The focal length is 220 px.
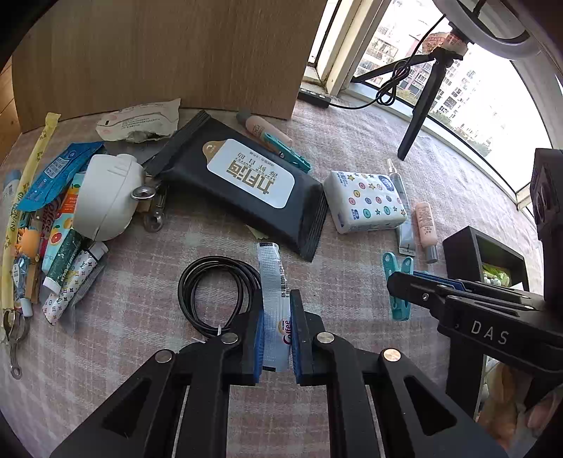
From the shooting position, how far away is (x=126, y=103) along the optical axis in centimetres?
18.6

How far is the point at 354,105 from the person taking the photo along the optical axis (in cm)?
29.2

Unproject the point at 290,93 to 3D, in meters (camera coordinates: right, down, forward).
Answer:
(0.014, -0.163, 0.202)

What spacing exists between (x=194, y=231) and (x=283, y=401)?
0.473ft

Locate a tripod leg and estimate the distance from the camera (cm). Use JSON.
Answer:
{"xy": [419, 113], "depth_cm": 20.8}

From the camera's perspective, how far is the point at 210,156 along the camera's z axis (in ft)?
0.495

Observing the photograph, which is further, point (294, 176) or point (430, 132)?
point (430, 132)

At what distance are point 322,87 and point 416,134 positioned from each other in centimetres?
17.1

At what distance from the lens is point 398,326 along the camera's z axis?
16.2cm

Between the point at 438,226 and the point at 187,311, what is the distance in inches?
11.57

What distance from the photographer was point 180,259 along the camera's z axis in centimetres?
14.8

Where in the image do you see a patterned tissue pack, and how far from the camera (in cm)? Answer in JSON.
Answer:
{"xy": [366, 201], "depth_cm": 17.0}

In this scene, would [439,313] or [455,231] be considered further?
[455,231]

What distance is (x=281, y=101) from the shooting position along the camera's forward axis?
211 millimetres

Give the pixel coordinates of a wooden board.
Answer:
(158, 53)

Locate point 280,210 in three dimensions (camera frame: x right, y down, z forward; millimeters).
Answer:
(2, -22, 163)

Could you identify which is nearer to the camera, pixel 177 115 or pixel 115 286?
pixel 115 286

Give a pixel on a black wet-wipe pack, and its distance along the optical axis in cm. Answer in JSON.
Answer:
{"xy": [246, 183], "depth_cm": 15.7}

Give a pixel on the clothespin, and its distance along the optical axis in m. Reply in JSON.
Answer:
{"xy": [401, 310], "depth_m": 0.136}

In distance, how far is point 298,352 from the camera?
72mm

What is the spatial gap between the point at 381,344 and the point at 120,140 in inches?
11.69

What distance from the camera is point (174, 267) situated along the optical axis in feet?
0.473

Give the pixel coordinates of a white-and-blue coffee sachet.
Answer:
(273, 275)
